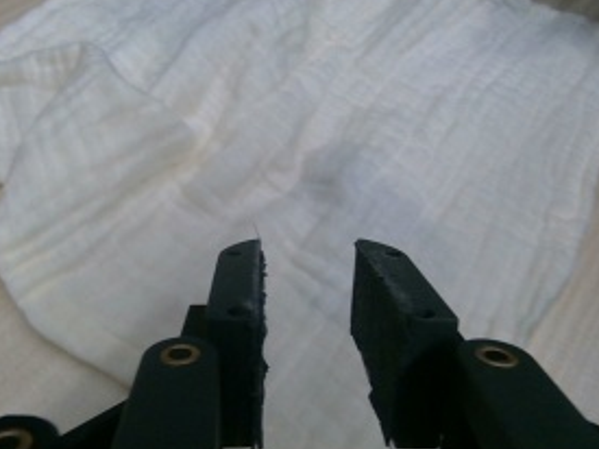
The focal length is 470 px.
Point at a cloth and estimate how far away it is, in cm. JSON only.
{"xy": [329, 131], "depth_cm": 20.5}
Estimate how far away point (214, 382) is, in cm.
6.6
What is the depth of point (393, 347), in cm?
7.7
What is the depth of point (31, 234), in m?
0.169
